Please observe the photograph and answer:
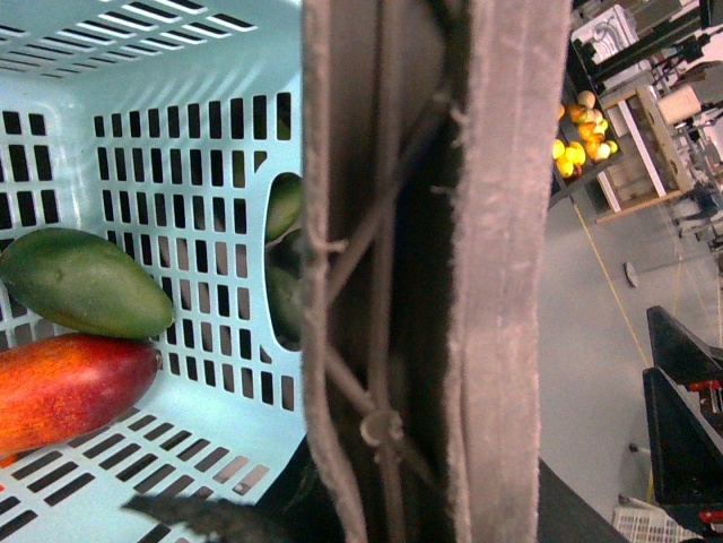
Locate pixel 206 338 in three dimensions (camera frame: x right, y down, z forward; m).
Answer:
(-0.107, 0.042, 0.311)

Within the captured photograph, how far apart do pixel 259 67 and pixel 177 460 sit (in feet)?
0.745

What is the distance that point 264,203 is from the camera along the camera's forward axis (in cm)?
26.7

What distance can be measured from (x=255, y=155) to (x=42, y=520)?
0.218 m

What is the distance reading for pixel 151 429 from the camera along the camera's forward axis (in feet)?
0.931

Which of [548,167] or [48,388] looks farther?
[48,388]

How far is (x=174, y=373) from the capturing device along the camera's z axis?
0.324 metres

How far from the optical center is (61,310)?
0.257 meters

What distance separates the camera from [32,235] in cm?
26.3

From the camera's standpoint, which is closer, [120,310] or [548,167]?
[548,167]

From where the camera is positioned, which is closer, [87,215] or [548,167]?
[548,167]

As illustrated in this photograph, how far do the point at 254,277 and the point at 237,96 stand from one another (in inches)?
4.18

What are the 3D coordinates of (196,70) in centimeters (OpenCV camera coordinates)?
(-9.4, -11.8, 25.5)

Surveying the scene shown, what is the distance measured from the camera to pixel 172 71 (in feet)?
0.848

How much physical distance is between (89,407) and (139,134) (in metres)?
0.171

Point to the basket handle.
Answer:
(499, 272)

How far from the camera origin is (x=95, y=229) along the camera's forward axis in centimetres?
31.1

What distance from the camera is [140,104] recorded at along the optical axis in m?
0.277
